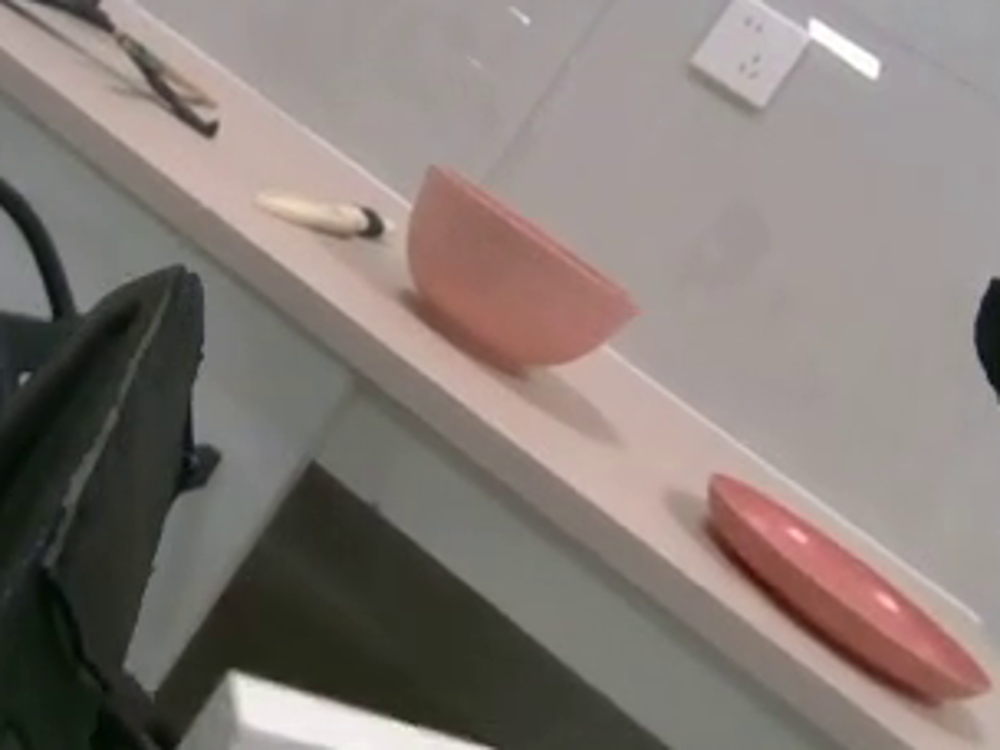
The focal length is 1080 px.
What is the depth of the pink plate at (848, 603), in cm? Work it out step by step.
Physical span ≈ 15.6 cm
Edges: (707, 495), (971, 697)
Span in the image = √((971 − 707)² + (697 − 495)²) = 332 px
Depth = focal length × physical span / span in the image = 1080 × 15.6 / 332 = 50.7 cm
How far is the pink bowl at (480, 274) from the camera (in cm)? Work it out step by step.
Physical span ≈ 11.9 cm
Edges: (413, 225), (586, 350)
Span in the image = √((586 − 413)² + (350 − 225)²) = 213 px
Depth = focal length × physical span / span in the image = 1080 × 11.9 / 213 = 60.3 cm
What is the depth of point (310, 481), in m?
0.511
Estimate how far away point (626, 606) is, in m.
0.462
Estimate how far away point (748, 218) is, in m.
1.036
